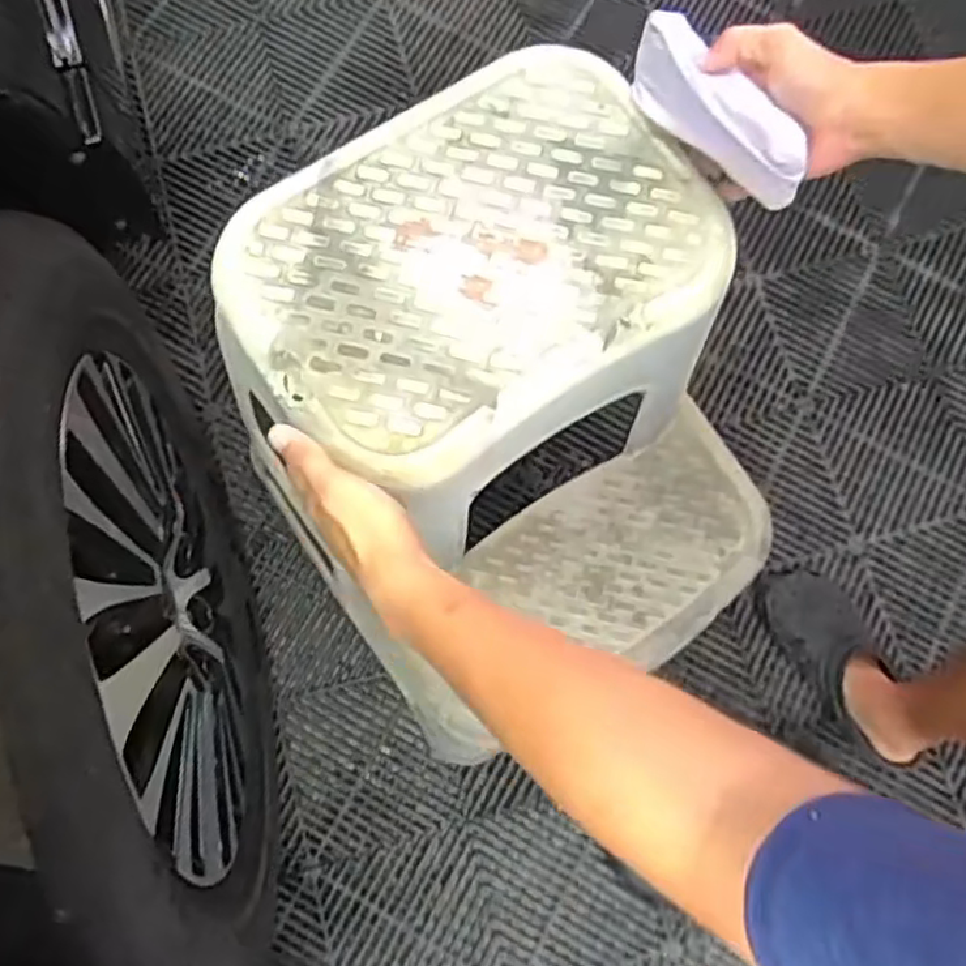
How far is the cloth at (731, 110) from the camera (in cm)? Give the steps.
Edge pixels: (639, 40), (798, 188)
Physical span ≈ 14.0 cm
Span in the image = √((798 − 639)² + (188 − 40)²) = 217 px
Focal length ≈ 870 px
Depth = focal length × physical span / span in the image = 870 × 14.0 / 217 = 56.1 cm
